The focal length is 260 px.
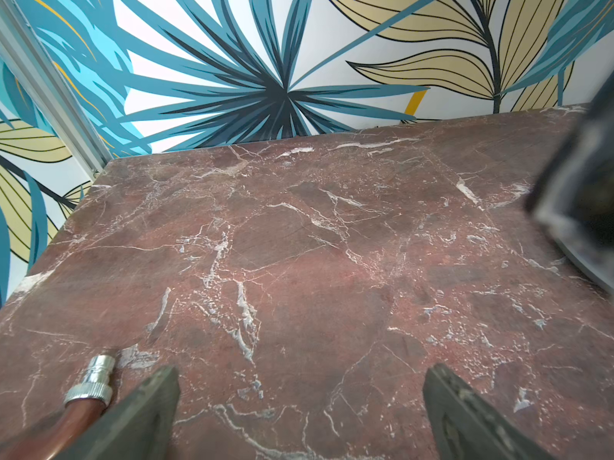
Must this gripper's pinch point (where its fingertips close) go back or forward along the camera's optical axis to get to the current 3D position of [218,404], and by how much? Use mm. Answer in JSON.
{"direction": "forward", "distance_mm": 74}

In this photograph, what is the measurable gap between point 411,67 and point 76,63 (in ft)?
1.534

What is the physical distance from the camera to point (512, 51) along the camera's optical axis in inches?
15.26

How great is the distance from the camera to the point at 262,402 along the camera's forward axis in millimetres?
170

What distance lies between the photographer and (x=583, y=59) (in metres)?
0.406

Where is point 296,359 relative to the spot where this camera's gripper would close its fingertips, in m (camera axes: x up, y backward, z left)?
(-0.037, -0.091, 0.006)

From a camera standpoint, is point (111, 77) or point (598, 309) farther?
point (111, 77)

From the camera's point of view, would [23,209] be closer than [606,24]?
Yes

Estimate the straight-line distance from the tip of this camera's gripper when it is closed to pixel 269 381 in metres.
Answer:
0.098

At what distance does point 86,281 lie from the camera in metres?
0.241

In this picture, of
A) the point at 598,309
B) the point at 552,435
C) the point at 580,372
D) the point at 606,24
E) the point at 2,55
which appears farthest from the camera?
the point at 606,24

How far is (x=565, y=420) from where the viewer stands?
0.514ft

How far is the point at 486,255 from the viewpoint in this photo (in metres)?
0.237

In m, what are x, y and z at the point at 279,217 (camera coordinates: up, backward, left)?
(0.013, -0.284, 0.031)

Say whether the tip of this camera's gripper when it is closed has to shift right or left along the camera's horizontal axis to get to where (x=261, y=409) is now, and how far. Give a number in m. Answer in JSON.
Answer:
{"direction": "left", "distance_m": 0.028}

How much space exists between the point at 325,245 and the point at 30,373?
0.250 m

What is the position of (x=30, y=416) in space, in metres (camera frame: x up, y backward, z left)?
(-0.117, -0.168, 0.186)

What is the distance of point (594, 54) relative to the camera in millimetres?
404

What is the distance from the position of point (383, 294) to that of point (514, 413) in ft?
0.329

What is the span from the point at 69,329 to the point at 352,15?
44.4 cm

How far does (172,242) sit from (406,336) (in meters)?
0.236

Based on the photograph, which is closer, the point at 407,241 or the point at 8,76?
the point at 407,241

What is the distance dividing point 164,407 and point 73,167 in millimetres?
462

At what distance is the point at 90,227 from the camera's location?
0.950ft

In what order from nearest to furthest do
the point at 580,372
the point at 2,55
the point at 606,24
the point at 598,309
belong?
the point at 580,372 < the point at 598,309 < the point at 2,55 < the point at 606,24

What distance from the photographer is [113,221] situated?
29.4cm

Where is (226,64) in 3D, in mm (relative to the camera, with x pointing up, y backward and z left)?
(217, -357, 113)
